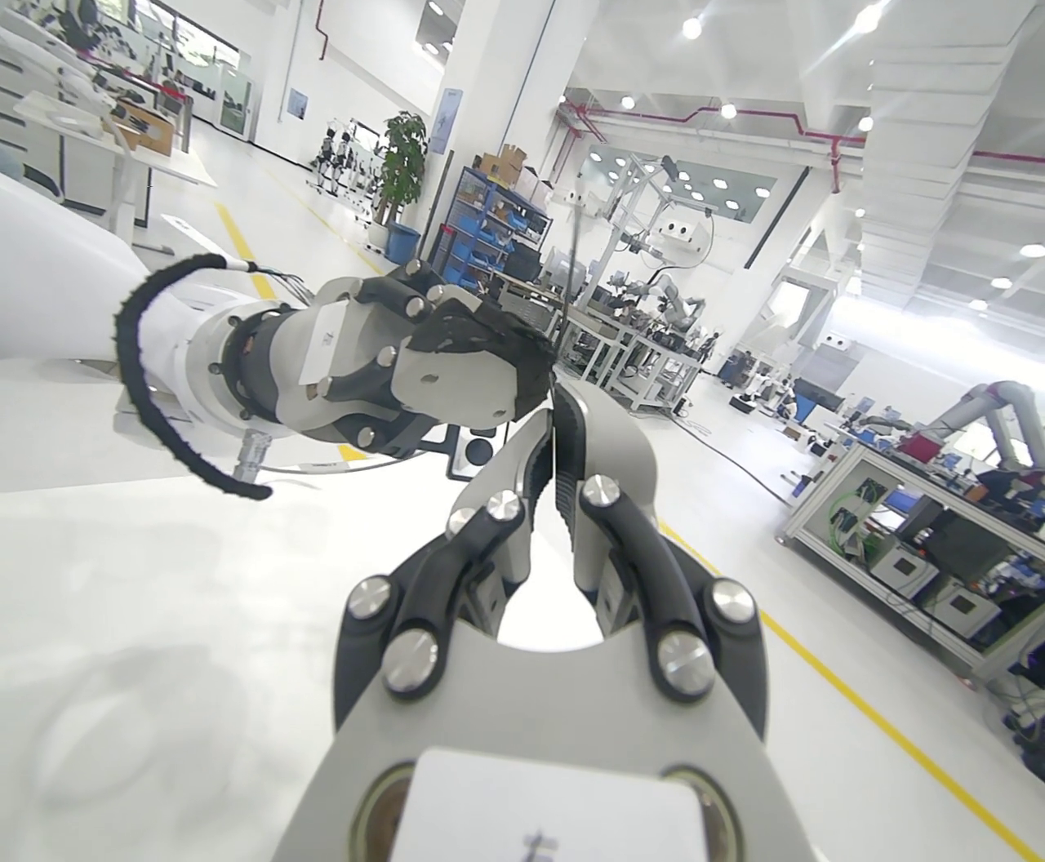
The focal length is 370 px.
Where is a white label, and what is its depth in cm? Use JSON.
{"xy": [469, 806], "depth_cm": 4.3}
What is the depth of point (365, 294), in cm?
14.9
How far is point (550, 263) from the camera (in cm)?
425.3
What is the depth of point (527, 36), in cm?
406.8
